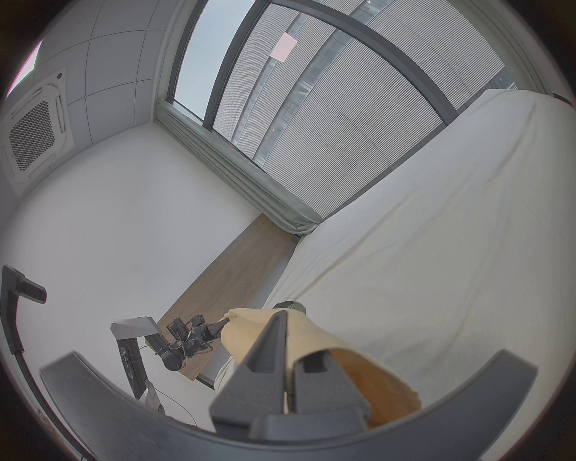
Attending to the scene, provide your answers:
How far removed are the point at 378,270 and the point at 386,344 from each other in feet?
0.762

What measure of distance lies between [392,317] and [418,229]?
282 millimetres

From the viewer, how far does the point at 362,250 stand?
592 mm

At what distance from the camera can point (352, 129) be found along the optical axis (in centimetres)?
93.1

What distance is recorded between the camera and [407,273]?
33.9 cm

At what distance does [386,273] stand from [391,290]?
66mm

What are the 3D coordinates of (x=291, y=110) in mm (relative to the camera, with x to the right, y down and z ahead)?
(29, -919, 1001)

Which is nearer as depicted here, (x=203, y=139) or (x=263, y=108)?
(x=263, y=108)

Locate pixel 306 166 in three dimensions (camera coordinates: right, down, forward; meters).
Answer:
(0.156, -0.541, 1.230)

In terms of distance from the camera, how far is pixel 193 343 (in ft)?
1.252

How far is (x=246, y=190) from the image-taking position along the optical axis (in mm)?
1419

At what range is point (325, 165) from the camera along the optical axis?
116.6 cm

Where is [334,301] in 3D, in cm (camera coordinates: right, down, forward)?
(16.5, 24.8, 51.3)

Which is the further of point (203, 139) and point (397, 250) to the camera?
point (203, 139)

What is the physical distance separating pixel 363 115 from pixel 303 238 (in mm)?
1132

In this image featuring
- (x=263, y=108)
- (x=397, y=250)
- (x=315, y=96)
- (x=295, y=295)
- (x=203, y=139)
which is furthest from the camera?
(x=203, y=139)

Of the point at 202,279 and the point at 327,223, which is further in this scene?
the point at 327,223

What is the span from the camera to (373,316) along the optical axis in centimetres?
34.0

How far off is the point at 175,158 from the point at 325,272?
6.037 ft

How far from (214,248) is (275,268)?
526 millimetres

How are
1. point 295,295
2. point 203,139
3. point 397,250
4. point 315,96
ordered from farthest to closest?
point 203,139 → point 315,96 → point 295,295 → point 397,250

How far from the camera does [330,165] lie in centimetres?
115.0

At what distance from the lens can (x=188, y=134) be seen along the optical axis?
1.303 meters
